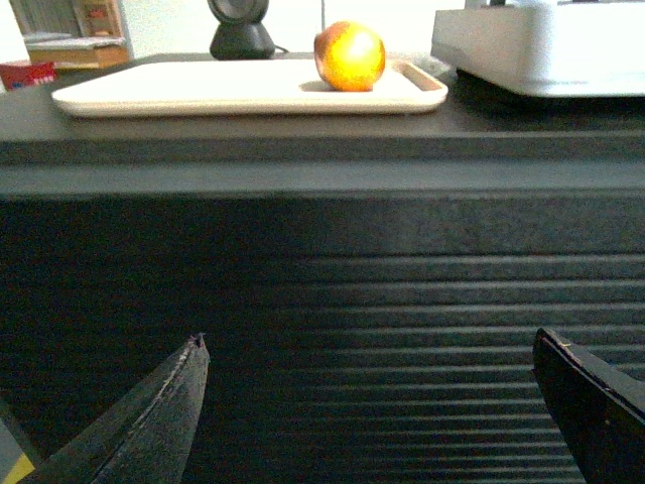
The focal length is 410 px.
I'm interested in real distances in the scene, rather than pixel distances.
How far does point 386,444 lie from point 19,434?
37.3 cm

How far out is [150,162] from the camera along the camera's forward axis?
27.1 cm

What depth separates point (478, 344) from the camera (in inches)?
13.53

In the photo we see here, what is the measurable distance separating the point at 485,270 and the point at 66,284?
324 millimetres

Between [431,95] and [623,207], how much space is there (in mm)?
155

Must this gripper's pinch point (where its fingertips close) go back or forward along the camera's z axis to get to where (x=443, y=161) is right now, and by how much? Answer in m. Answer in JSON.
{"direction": "forward", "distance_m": 0.164}

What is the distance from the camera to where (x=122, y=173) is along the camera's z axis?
275mm

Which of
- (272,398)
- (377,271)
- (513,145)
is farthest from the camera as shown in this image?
(272,398)

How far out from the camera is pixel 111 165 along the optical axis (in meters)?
0.271

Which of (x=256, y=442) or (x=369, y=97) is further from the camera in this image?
(x=256, y=442)

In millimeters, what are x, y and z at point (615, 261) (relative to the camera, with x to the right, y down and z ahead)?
(211, 9, 301)

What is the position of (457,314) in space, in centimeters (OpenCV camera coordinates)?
(10.0, 5.2, 32.5)

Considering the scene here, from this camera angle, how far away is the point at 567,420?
83 mm

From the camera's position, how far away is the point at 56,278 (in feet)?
1.030

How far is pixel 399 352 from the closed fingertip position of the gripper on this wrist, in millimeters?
260

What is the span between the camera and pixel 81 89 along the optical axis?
35.8cm

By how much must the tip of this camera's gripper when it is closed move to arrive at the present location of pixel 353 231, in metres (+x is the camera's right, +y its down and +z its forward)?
(0.006, -0.036, 0.187)

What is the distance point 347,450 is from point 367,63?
1.198 ft

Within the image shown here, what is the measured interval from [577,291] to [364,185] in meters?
0.190

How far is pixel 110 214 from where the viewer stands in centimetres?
28.7

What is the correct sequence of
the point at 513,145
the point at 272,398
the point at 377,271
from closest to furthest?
the point at 513,145, the point at 377,271, the point at 272,398

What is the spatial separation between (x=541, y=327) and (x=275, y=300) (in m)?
0.219

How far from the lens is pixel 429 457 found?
417mm

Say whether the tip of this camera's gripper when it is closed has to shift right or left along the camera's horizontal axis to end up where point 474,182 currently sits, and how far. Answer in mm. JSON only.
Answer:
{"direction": "right", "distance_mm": 86}

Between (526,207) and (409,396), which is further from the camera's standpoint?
(409,396)

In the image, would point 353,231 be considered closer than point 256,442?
Yes

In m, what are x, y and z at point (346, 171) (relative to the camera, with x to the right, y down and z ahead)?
(0.009, -0.052, 0.270)
